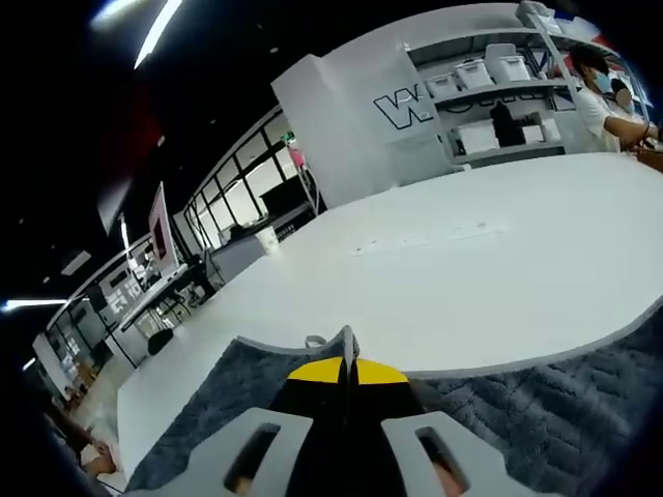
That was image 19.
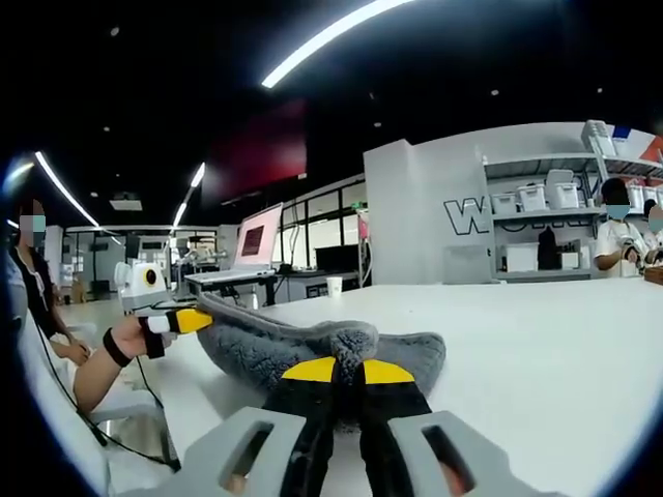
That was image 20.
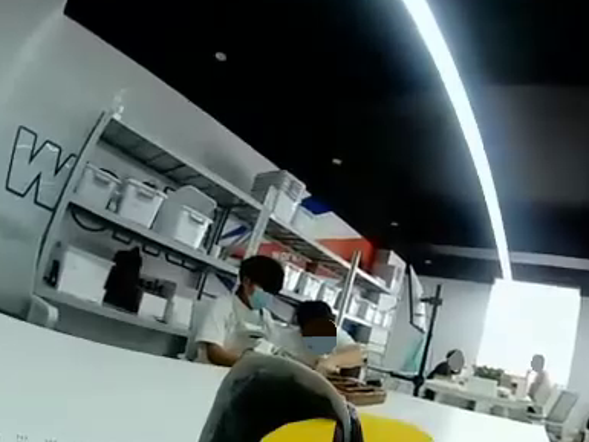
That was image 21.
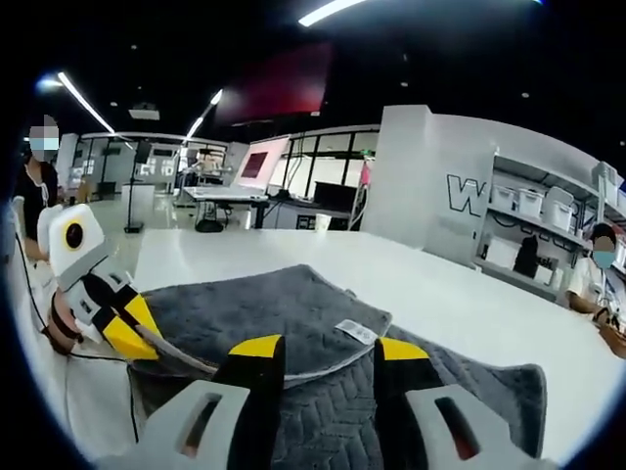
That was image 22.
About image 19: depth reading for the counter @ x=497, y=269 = 6.8 in
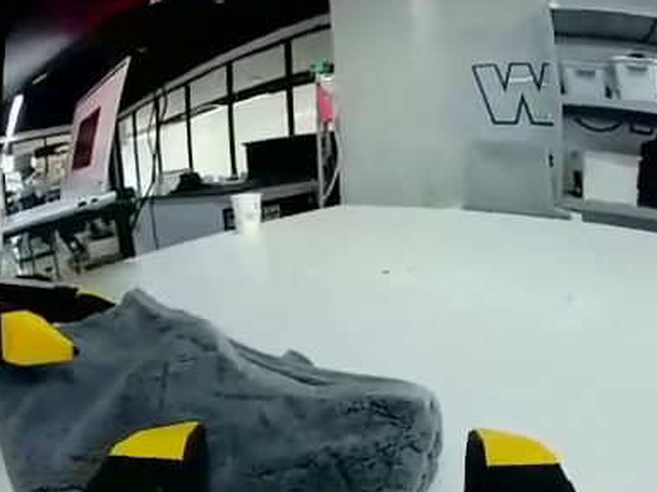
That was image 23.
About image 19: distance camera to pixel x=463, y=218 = 12.3 in
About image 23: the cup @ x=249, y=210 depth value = 31.0 in
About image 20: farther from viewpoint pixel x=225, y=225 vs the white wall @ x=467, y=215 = Pixel x=225, y=225
